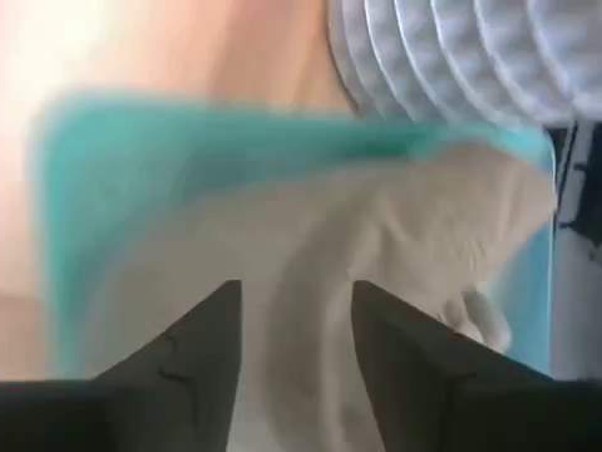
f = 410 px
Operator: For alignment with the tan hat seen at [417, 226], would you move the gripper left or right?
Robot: right
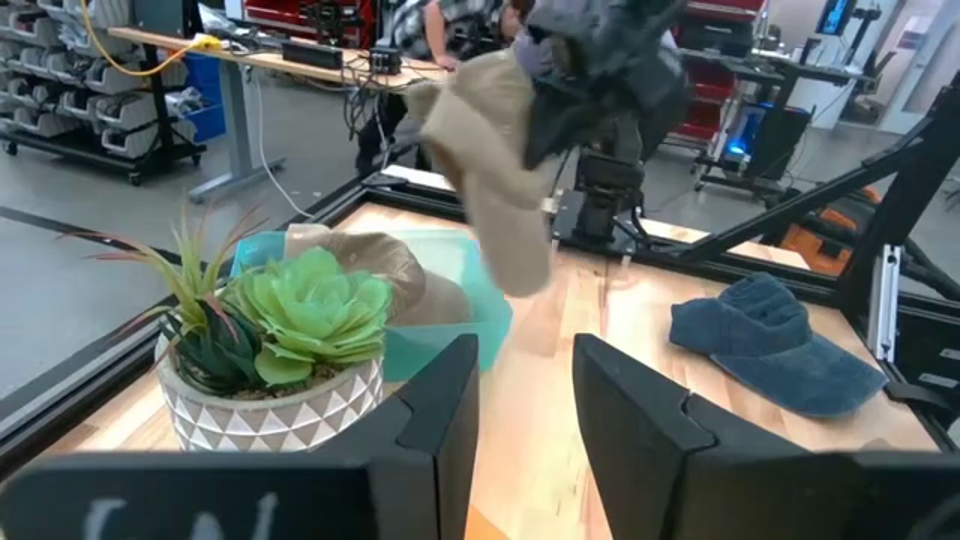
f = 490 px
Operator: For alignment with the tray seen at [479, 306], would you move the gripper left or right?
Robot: left
